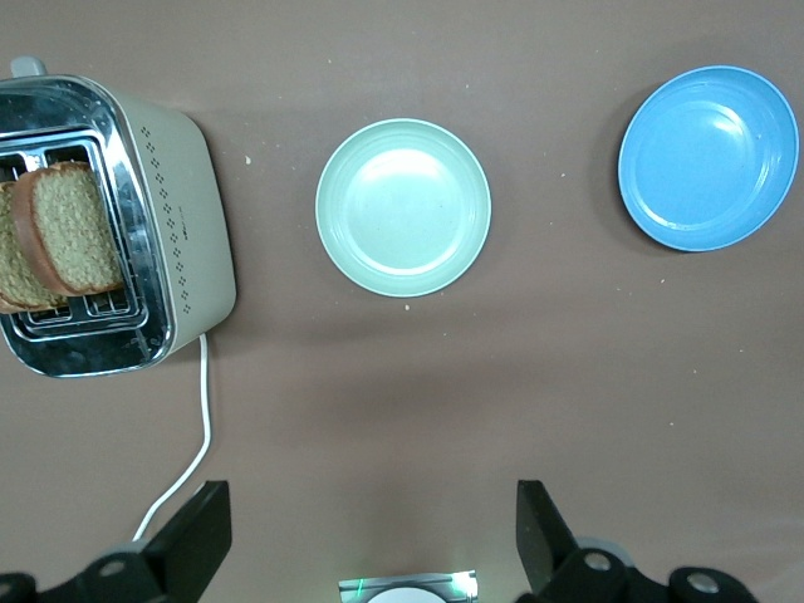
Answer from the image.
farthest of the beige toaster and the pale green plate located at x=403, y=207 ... the pale green plate
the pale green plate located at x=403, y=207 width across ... 0.20 m
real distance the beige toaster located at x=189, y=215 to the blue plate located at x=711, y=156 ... 0.57 m
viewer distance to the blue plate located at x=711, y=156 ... 0.55 m
